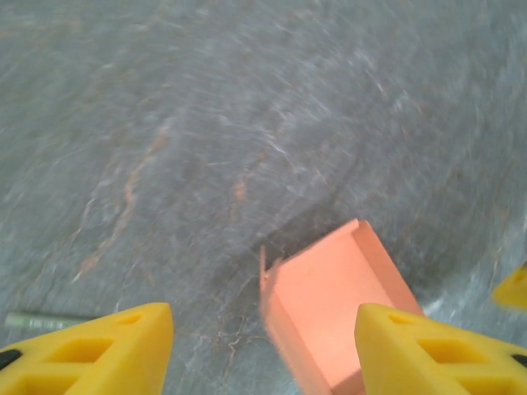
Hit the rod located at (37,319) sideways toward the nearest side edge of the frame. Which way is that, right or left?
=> left
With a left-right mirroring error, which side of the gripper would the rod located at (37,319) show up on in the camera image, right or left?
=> right
